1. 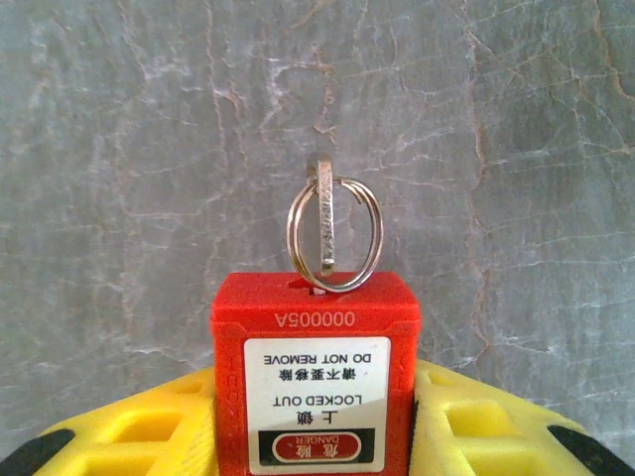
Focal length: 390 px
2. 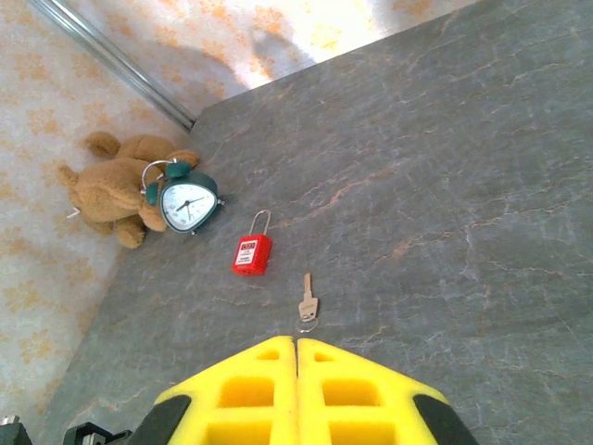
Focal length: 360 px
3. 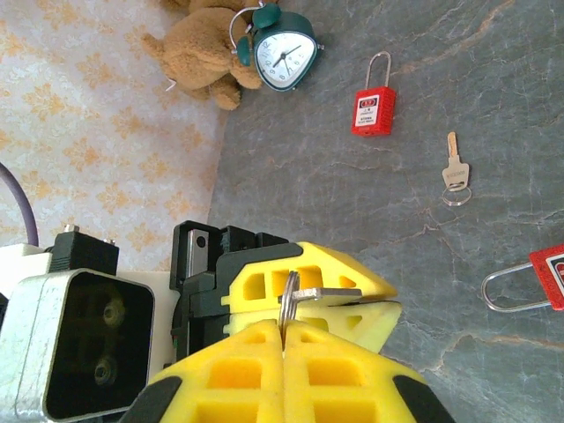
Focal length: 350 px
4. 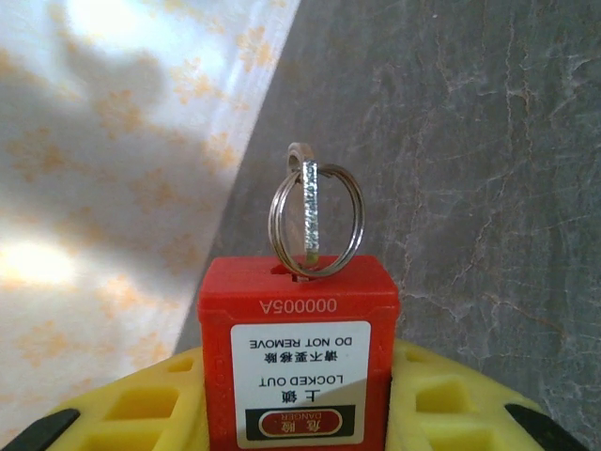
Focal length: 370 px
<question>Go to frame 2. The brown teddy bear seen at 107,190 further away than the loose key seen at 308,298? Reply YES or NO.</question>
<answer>YES</answer>
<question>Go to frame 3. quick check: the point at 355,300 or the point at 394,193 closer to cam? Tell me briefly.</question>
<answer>Should be the point at 355,300.</answer>
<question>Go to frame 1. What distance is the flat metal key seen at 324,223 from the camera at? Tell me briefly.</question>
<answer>Around 7 centimeters.</answer>
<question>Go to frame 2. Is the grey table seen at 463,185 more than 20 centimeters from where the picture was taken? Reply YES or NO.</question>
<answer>YES</answer>
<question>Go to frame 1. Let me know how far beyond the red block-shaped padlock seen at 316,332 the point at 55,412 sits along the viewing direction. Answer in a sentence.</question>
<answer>The point at 55,412 sits 14 centimeters further back.</answer>
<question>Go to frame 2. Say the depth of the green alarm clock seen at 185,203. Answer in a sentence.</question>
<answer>The depth is 53 centimeters.</answer>
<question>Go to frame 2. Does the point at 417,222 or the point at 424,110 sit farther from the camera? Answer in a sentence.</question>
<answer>The point at 424,110, it's more distant.</answer>
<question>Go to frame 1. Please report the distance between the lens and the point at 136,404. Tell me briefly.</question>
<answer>7 centimeters, roughly.</answer>
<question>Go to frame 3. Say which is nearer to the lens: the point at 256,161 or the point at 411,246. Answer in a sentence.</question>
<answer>It looks like the point at 411,246 is nearer.</answer>
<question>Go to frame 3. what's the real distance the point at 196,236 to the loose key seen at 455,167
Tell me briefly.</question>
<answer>Just about 23 centimeters.</answer>
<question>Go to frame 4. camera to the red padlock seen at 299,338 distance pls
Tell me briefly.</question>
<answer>Looks like 7 centimeters.</answer>
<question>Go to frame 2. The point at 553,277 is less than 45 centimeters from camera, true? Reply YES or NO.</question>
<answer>YES</answer>
